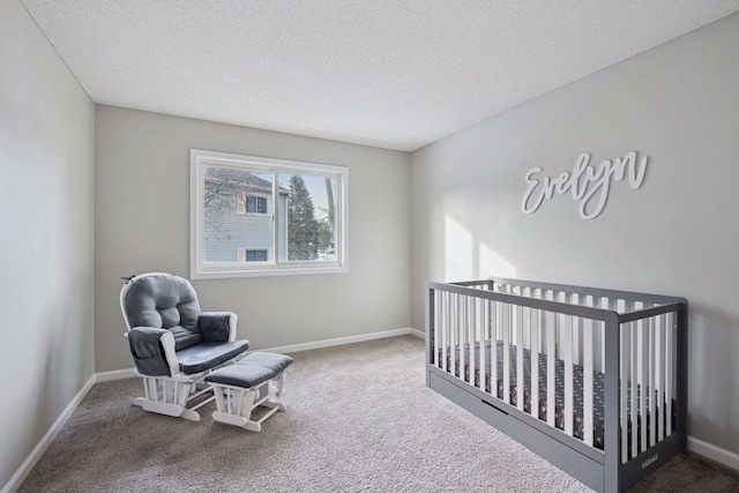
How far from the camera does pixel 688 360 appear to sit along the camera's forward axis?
78.2 inches

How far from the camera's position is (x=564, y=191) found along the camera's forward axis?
2.65m

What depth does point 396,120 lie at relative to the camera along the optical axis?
339cm

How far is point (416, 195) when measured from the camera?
4.43 m

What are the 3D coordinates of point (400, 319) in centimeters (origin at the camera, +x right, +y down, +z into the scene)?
(39, 93, 449)

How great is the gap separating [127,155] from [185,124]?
0.57 m

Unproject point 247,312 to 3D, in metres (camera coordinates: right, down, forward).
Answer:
(-1.24, 0.67, 3.58)

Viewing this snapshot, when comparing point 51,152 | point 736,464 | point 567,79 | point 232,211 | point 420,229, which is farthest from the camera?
point 420,229

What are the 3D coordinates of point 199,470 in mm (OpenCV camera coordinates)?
(-887, 1166, 1825)

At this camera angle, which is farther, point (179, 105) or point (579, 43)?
point (179, 105)

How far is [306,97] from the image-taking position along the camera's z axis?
286 cm

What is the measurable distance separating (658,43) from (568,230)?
4.07 feet

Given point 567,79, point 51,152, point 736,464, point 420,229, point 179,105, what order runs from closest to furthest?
point 736,464, point 51,152, point 567,79, point 179,105, point 420,229

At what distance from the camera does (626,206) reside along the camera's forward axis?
2.28 meters

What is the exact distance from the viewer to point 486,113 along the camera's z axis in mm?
3240

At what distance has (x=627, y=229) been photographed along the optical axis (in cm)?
227

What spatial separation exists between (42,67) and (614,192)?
359cm

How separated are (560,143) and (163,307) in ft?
10.9

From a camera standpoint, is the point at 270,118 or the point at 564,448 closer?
the point at 564,448

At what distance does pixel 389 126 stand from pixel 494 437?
2.82m

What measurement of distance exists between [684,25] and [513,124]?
49.6 inches

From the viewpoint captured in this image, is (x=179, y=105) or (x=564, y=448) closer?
(x=564, y=448)

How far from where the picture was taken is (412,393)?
2752 mm
